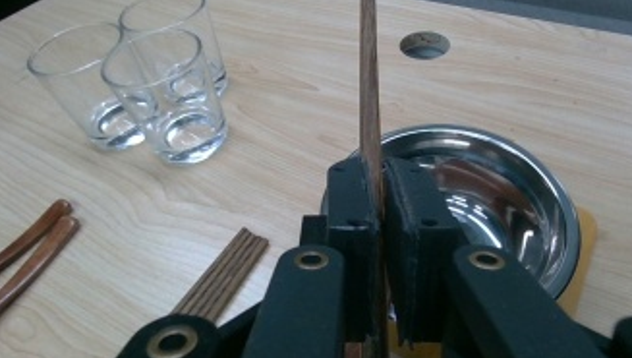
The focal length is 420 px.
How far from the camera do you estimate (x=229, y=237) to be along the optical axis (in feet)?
0.98

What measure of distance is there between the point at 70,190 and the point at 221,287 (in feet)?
0.57

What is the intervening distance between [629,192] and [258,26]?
1.293 feet

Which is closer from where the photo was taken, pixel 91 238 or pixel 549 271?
pixel 549 271

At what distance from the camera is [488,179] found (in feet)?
0.85

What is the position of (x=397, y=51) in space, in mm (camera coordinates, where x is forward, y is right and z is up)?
(412, 81, 128)

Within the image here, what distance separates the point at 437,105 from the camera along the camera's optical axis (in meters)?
0.35

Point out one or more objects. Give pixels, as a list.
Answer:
- thin brown chopstick (368,51)

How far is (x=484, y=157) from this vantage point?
0.26 metres

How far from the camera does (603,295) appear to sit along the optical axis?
232 mm

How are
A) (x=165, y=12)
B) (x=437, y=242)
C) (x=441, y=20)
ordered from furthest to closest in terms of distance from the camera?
(x=441, y=20), (x=165, y=12), (x=437, y=242)

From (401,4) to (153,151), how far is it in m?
0.31

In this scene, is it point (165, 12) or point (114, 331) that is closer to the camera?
point (114, 331)

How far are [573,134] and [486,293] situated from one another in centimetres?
30.7

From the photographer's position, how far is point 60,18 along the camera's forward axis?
0.57 m

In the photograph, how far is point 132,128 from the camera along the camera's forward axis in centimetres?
36.9

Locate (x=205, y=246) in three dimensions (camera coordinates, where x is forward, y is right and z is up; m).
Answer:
(0.296, -0.076, -0.046)

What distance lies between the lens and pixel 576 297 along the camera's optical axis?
0.23 metres
